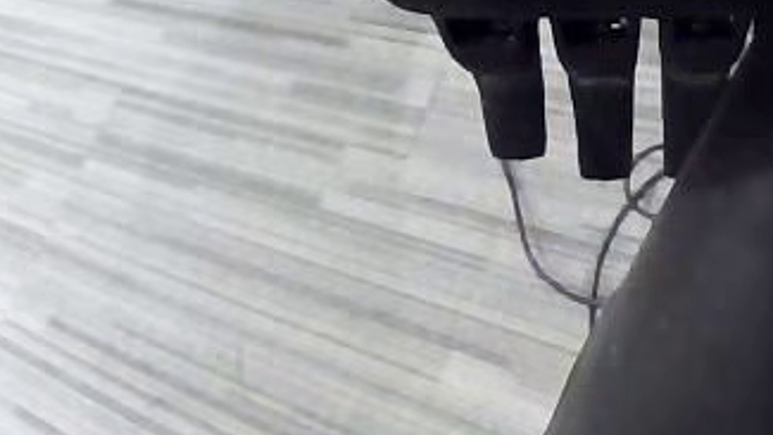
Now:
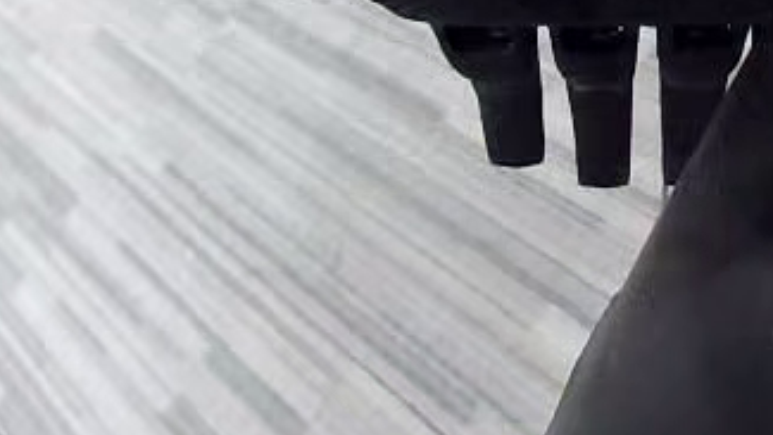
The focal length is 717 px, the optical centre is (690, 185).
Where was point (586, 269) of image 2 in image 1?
[480, 309]
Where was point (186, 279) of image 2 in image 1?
[89, 427]
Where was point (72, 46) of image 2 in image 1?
out of view
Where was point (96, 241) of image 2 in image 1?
out of view
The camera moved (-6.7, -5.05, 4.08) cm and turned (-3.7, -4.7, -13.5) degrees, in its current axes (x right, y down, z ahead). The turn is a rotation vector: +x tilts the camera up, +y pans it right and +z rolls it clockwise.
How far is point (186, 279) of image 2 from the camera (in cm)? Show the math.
Match in image 1: (89, 427)
Lens distortion: small
With the camera's turn undone = (89, 427) rotated by (3.7, 4.7, 13.5) degrees = (159, 235)
Shift in y = 235 - 279 = -44 px
Pixels from centre = 235 - 185 = 50 px
Depth = (focal length * move down - pixels from centre * move ahead) / shift = (717 * (-5.05) - 50 * 4.08) / (-44) = (-3620.85 - 204) / (-44) = -3824.85 / (-44) = 86.9 cm
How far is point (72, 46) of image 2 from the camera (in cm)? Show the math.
Match in image 1: out of view, so can't triangulate
Depth by eye ~ 109.6 cm
